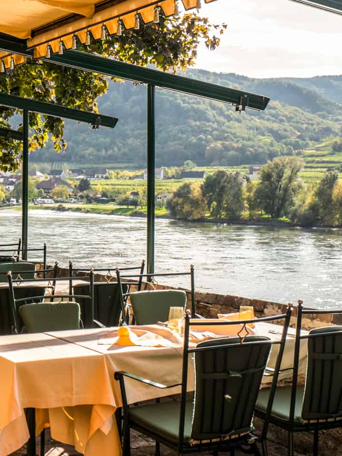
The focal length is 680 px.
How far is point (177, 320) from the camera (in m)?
4.035
